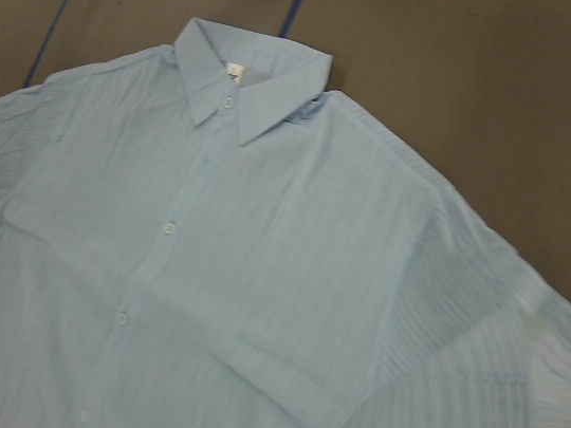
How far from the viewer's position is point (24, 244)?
0.635m

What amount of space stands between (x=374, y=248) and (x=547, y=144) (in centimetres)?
15.7

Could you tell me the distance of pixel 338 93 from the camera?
0.475m

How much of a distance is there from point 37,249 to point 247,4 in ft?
1.311

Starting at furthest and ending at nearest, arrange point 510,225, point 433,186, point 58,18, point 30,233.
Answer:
point 58,18
point 30,233
point 433,186
point 510,225

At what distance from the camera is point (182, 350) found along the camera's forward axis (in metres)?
0.481

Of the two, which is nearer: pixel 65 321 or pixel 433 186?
pixel 433 186

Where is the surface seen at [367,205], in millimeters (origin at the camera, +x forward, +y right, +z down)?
(428, 72, -7)

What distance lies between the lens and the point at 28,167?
673mm

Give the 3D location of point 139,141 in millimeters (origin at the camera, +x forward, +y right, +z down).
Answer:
(589, -176, -88)

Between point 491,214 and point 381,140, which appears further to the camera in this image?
point 381,140

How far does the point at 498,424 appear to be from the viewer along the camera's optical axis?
19.7 cm

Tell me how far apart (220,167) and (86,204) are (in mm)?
197

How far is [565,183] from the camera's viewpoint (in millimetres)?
369

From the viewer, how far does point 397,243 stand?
40.4 centimetres

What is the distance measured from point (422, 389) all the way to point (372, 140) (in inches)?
11.09

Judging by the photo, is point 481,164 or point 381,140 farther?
point 381,140

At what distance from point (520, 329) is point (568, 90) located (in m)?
0.237

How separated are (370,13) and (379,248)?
0.243m

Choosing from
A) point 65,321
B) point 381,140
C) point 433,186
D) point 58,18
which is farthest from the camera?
point 58,18

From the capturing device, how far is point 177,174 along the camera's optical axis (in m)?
0.548

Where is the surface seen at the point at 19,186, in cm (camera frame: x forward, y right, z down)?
(66.8, -36.3, -3.7)

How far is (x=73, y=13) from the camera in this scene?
2.406ft
